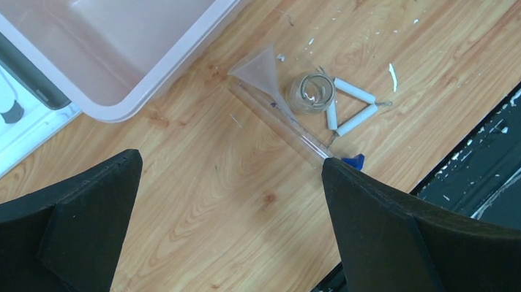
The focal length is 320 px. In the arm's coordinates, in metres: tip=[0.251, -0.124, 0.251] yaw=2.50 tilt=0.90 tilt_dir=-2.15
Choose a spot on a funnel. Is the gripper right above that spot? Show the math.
Funnel: pixel (255, 71)
Going straight down, the gripper lands at: (247, 140)
Offset right in the picture ≈ 0.008 m
Offset up in the picture ≈ 0.083 m
Picture right, in the arm's axes = (cos(yaw), sin(yaw)) = (cos(2.50), sin(2.50)) = (-0.801, 0.598)
Picture up, in the arm's axes = (-sin(yaw), cos(yaw)) = (-0.598, -0.801)
Move = offset right · picture right + offset up · picture up = 0.008 · (-0.801, 0.598) + 0.083 · (-0.598, -0.801) = (-0.056, -0.062) m
Target = tip + move = (0.251, -0.124) + (-0.056, -0.062) = (0.195, -0.186) m
Length of the move = √((-0.056)² + (-0.062)²) = 0.084 m
Lined up (within 0.02 m)? 0.084 ≥ 0.02, so no
